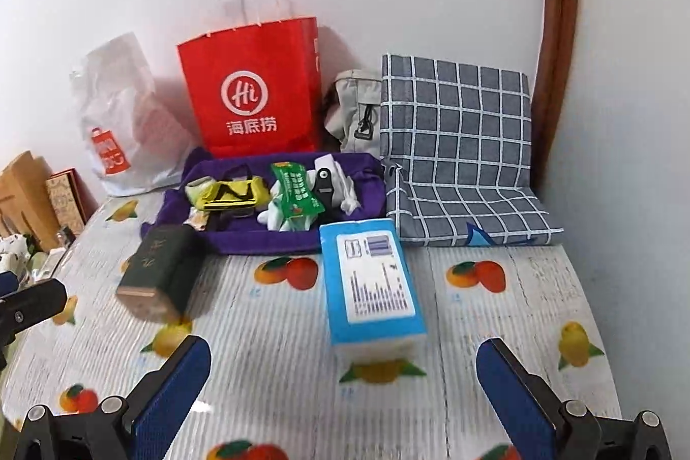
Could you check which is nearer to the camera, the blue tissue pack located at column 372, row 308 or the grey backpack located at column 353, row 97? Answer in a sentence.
Looking at the blue tissue pack located at column 372, row 308 and the grey backpack located at column 353, row 97, what sits nearer the lens is the blue tissue pack.
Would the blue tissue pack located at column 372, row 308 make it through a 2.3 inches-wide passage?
nope
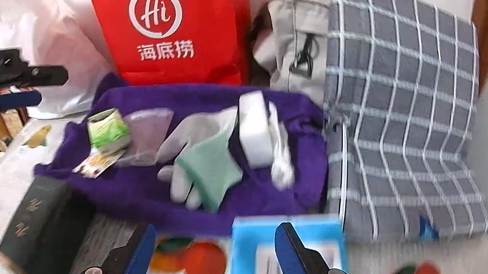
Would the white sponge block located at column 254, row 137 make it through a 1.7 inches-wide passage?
yep
